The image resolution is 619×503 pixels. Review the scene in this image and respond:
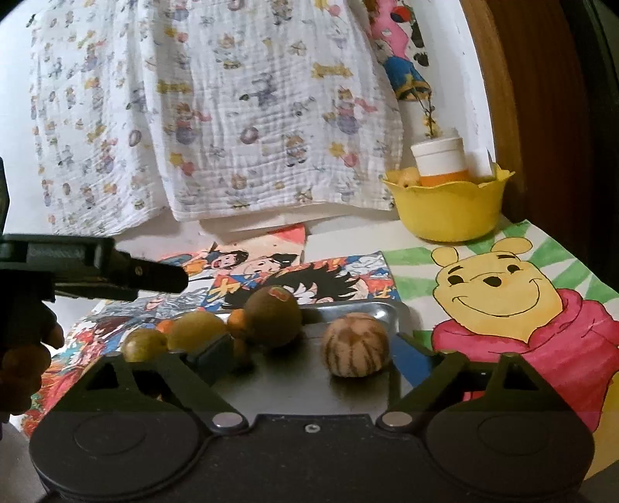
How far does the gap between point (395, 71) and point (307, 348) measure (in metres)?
0.499

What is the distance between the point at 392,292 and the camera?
0.314 metres

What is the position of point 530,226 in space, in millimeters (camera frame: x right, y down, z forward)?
(341, -63, 356)

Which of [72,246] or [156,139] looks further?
[156,139]

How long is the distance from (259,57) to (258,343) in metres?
0.491

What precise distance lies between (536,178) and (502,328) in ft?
1.024

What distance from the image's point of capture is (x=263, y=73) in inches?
17.40

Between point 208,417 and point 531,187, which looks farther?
point 531,187

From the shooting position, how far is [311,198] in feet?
1.743

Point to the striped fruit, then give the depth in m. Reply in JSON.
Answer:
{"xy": [355, 345], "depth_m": 0.193}

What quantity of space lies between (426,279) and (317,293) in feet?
0.449

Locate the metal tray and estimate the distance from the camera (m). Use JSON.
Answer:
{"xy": [383, 310], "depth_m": 0.277}

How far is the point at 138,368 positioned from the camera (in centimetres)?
7.3

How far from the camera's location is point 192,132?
1.568 ft

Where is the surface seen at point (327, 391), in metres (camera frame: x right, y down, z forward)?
(0.011, 0.095, 0.206)

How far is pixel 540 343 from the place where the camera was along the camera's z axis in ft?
0.613

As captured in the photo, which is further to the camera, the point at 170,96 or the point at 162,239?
the point at 162,239

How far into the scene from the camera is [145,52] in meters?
0.393

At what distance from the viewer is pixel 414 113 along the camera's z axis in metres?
0.467

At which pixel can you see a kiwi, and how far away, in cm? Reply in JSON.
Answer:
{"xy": [274, 318], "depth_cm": 25.3}
